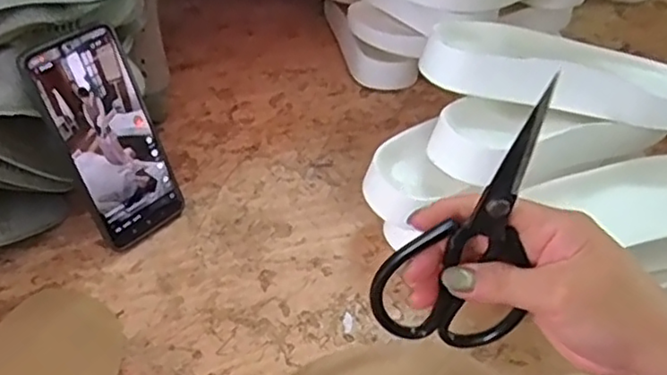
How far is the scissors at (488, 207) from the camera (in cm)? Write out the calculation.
Edge pixels: (559, 77), (370, 285)
Physical size across the view ≈ 14.9 cm
Size in pixels = sqrt((559 - 370)^2 + (285 - 77)^2) = 281 px
Focal length ≈ 630 px
Distance from the camera = focal length * physical size / size in pixels = 630 * 14.9 / 281 = 33.4 cm
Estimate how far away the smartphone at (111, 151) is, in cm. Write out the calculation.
Edge pixels: (61, 38), (152, 233)
Physical size across the view ≈ 16.8 cm
Size in pixels = sqrt((152 - 61)^2 + (233 - 38)^2) = 215 px
Distance from the camera = focal length * physical size / size in pixels = 630 * 16.8 / 215 = 49.2 cm
